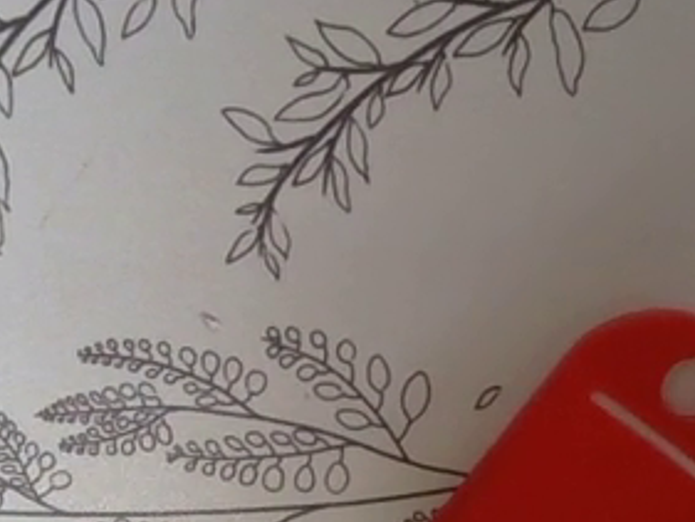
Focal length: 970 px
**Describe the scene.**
A pale grey-white surface is decorated with dark line drawings of leafy branches. A smooth red object with rounded corners, a hole and a pale straight line on it comes in from the lower right.

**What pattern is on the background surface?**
Outlined leafy branches

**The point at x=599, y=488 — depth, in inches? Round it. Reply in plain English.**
It's about 3 inches away.

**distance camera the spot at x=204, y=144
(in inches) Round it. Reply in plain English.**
That's 4 inches.

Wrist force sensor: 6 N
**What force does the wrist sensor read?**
6 N

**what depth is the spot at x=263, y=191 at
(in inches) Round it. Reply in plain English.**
Its depth is about 4 inches.

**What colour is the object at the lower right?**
Red

